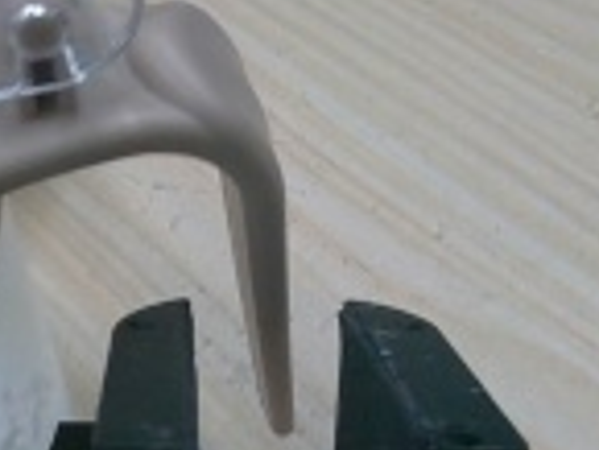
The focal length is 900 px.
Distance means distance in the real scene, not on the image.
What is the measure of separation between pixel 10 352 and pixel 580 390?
103 millimetres

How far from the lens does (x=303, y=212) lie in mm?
187

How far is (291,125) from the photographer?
20.4 cm

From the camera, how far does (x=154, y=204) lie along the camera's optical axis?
0.187 meters

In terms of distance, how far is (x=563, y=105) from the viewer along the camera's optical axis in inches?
8.32

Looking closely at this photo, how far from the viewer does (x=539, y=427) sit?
0.519ft

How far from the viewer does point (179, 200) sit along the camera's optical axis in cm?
18.8

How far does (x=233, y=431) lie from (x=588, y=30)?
0.446 ft

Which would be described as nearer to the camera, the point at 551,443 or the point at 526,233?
the point at 551,443

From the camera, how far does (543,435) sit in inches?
6.19

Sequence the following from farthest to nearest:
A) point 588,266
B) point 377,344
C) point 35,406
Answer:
1. point 588,266
2. point 35,406
3. point 377,344

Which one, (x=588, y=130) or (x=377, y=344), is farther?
(x=588, y=130)

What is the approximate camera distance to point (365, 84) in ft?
0.701

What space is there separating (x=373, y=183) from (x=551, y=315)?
4.5 centimetres

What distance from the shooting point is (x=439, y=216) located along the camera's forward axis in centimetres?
18.8

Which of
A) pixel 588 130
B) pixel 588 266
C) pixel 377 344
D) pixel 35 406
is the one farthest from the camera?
pixel 588 130

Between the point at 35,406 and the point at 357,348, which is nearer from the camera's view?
the point at 357,348

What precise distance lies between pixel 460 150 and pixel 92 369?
9.3 centimetres

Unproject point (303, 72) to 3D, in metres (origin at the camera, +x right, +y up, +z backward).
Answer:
(0.000, 0.035, -0.216)

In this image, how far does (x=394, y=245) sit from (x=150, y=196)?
2.01 inches

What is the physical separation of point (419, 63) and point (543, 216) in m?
0.051

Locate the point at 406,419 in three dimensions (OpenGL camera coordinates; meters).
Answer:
(0.009, -0.017, -0.080)

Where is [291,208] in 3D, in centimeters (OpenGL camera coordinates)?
(-0.2, 0.3, -18.8)
